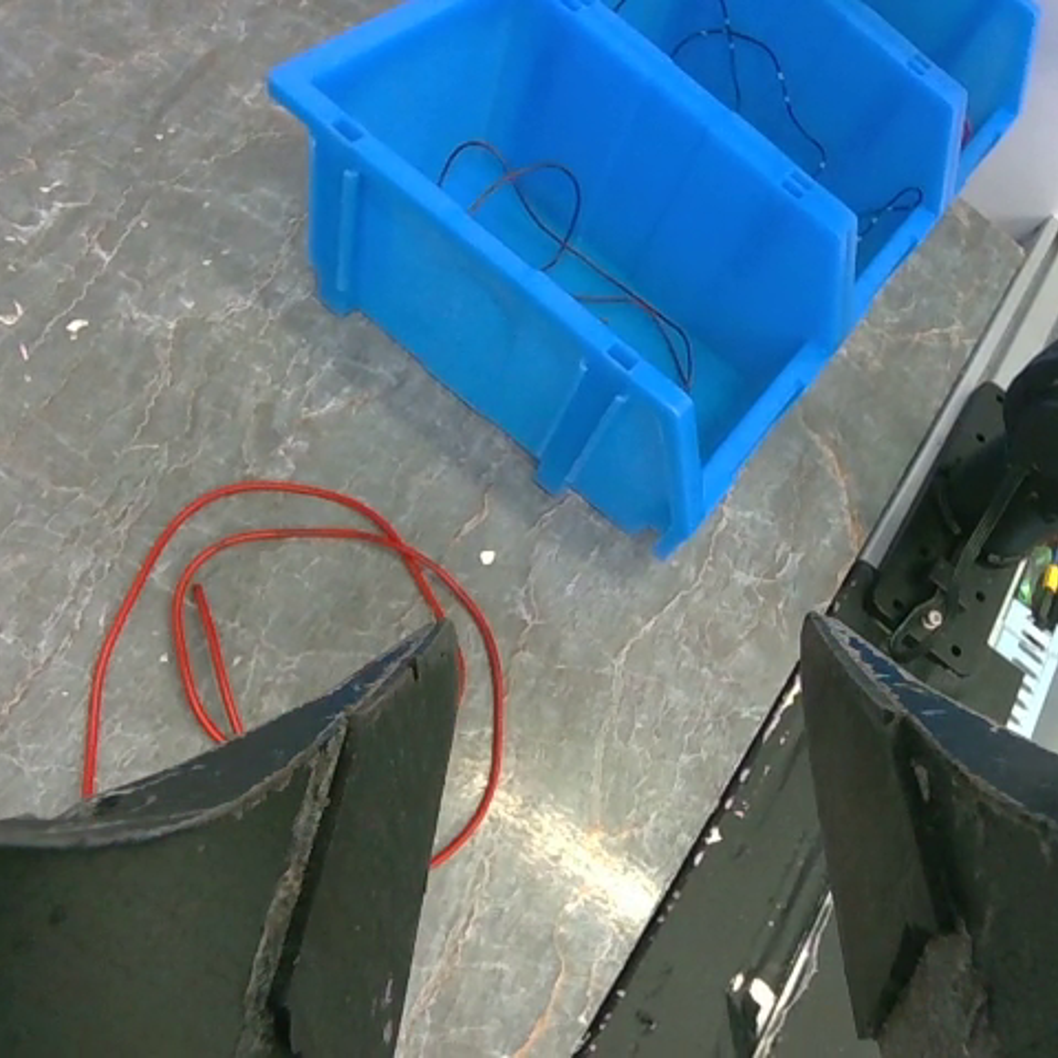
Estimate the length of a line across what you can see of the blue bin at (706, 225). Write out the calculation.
Actual span ≈ 24.8 cm
Opposite edges: (327, 42), (778, 416)
Span in the image = √((778 - 327)² + (416 - 42)²) = 586 px
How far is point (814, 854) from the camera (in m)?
0.391
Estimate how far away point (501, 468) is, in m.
0.415
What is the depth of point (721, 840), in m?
0.379
